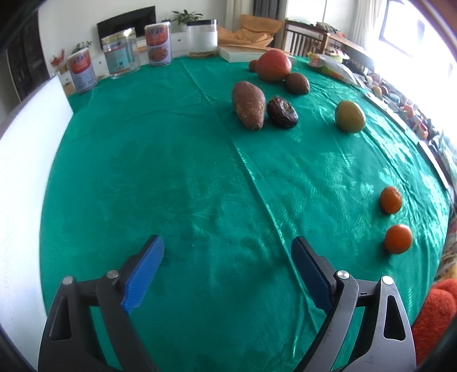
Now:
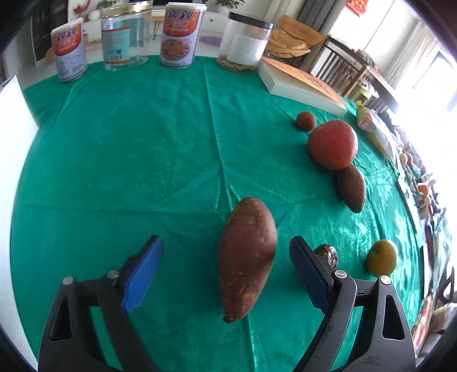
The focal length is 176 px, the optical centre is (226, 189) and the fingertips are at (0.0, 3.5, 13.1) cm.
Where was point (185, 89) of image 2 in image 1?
[171, 71]
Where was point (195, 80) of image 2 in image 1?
[176, 67]
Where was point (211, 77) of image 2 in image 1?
[187, 63]
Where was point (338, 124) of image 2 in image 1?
[267, 52]
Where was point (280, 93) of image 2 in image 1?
[237, 60]
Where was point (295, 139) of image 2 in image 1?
[249, 75]
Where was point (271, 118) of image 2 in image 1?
[230, 70]
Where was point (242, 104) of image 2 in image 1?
[209, 69]
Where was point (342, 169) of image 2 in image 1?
[285, 76]
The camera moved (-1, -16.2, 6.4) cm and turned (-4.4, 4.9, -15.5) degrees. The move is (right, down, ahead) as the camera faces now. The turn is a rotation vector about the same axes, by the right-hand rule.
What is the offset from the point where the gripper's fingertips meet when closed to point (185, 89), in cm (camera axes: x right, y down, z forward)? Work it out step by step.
Same point in image 1: (171, 71)
Lens distortion: too large to triangulate
Estimated depth ~ 21.2 cm
Right of the camera ~ -5.7 cm
Down from the camera ~ -13.9 cm
From the fingertips = (right, down, depth) - fingertips = (-5.7, -13.9, 21.2) - (0.0, 3.5, 13.1) = (-5.7, -17.4, 8.1) cm
Between the fingers? no
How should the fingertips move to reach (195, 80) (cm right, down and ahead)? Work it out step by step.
Same point in image 1: (176, 67)
Lens distortion: too large to triangulate
Estimated depth ~ 22.9 cm
Right of the camera ~ -4.7 cm
Down from the camera ~ -16.6 cm
From the fingertips = (right, down, depth) - fingertips = (-4.7, -16.6, 22.9) - (0.0, 3.5, 13.1) = (-4.7, -20.1, 9.8) cm
Between the fingers? no
